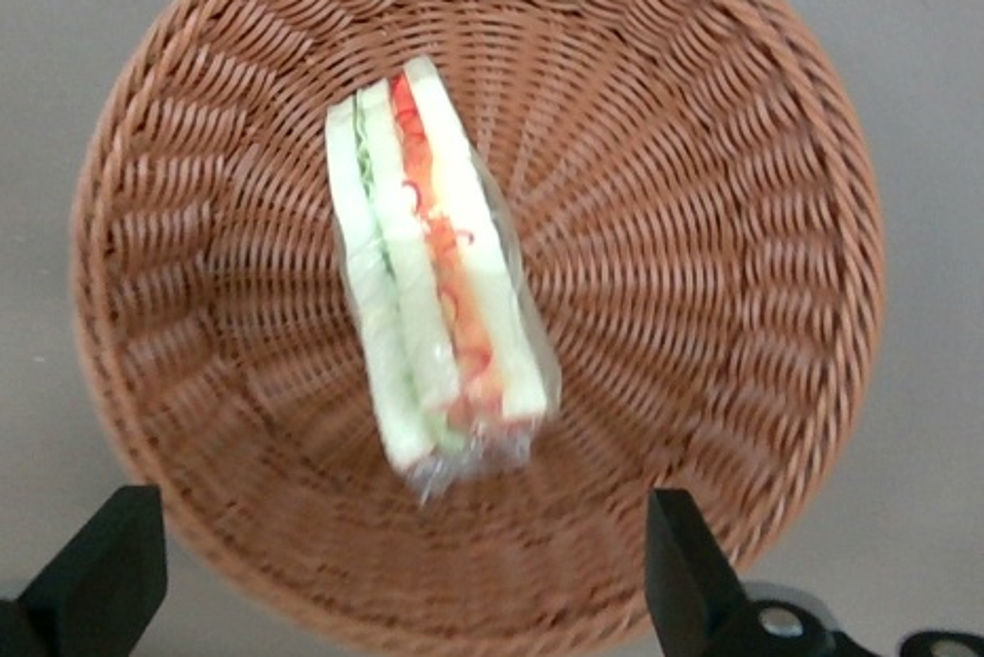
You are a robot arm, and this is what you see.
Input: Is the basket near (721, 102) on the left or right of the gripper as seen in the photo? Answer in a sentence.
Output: With respect to the fingers, the basket is located on the right.
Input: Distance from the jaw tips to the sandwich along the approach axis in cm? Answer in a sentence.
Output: To be level with the sandwich, the gripper must still advance 8.7 centimetres.
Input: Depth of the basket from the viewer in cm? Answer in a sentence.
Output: From where the picture was taken, the basket is about 31.3 centimetres away.
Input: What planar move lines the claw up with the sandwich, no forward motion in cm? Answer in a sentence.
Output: The planar move that aligns the end effector with the sandwich is 0.1 centimetres to the right and 2.9 centimetres up.
